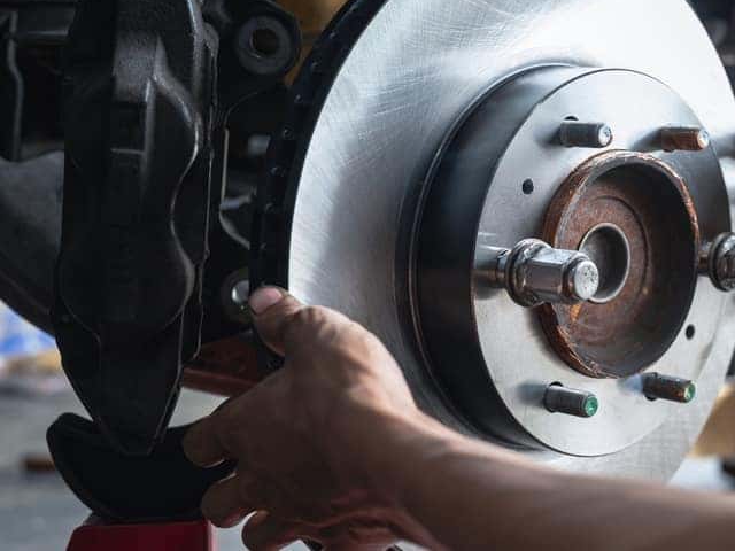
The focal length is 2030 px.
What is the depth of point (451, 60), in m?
0.907
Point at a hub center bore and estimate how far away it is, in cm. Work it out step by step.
Location: (626, 261)
Endpoints: (612, 375), (633, 153)
Apparent size = sqrt((633 - 612)**2 + (375 - 153)**2) = 223 px
Real size ~ 10.4 cm
Depth = focal length * real size / apparent size = 2030 * 10.4 / 223 = 94.7 cm
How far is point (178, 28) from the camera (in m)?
0.850
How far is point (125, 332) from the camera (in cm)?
84.9
